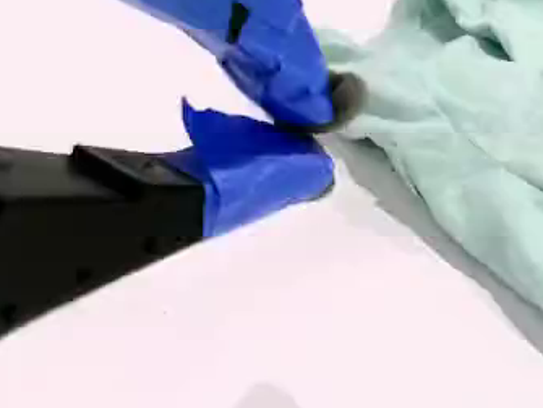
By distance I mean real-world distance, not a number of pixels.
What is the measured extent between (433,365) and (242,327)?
4.7 centimetres

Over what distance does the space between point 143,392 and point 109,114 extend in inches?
6.35

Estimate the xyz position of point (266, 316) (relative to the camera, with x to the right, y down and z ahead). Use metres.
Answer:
(-0.001, 0.029, 0.170)

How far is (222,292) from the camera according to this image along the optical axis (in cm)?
18.1

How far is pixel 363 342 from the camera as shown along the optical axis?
155mm

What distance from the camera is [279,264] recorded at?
185 mm

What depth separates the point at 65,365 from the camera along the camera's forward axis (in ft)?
0.565

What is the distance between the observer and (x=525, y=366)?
0.451 ft

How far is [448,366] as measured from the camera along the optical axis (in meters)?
0.142

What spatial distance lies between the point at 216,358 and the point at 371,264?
0.044 meters

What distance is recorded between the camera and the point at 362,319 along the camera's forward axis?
16.1 cm

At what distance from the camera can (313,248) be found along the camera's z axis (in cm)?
18.8

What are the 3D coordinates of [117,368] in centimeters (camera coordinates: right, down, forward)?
(-3.3, 4.0, 16.7)

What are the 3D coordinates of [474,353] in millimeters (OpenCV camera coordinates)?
(42, 35, 144)

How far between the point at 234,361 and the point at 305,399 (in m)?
0.021

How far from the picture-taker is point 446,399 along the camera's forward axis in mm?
136
